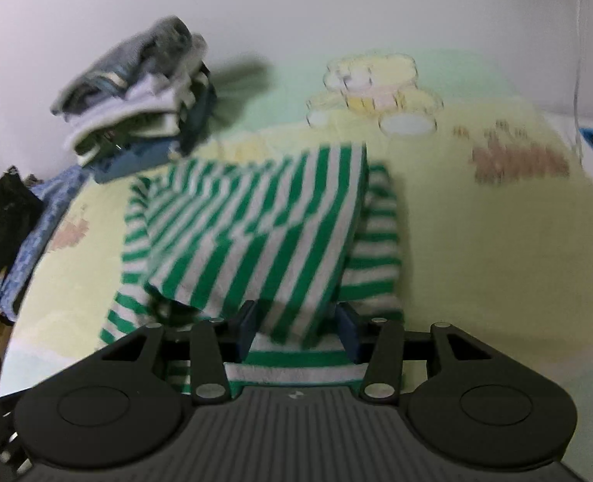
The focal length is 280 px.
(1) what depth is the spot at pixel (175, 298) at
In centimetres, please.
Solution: 15.8
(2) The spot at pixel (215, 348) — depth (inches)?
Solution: 2.9
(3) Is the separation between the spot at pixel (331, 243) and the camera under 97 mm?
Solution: No
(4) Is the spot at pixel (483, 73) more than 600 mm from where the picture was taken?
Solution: No
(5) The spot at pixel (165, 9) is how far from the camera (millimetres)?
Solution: 362
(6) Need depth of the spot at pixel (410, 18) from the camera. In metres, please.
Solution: 0.356
